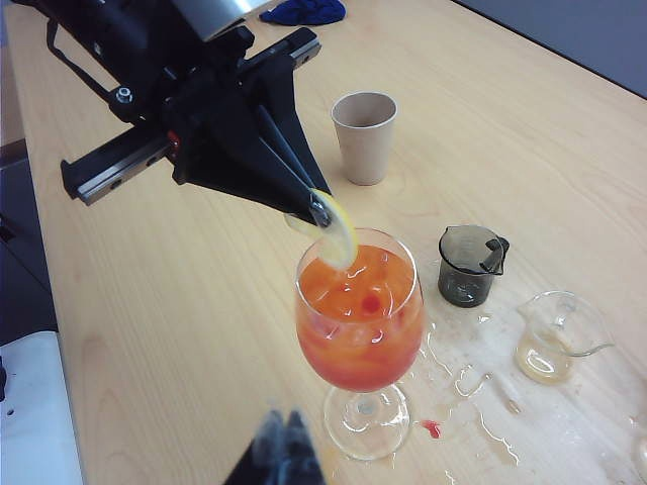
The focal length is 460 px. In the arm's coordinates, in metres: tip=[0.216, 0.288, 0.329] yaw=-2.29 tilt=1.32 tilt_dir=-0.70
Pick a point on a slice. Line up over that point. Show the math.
Slice: pixel (339, 235)
Going straight down, the gripper lands: below the picture
Gap right in the picture ≈ 0.007 m
Gap up in the picture ≈ 0.131 m
Picture right, in the arm's axes = (cos(yaw), sin(yaw)) = (cos(-2.29), sin(-2.29)) = (-0.659, -0.752)
Picture up, in the arm's axes = (-sin(yaw), cos(yaw)) = (0.752, -0.659)
Move = gap right × picture right + gap up × picture up = 0.007 × (-0.659, -0.752) + 0.131 × (0.752, -0.659) = (0.094, -0.092) m
Target = tip + move = (0.216, 0.288) + (0.094, -0.092) = (0.310, 0.196) m
Distance to move = √(0.094² + (-0.092)²) = 0.132 m
Already lined up (within 0.02 m)? 0.132 ≥ 0.02, so no
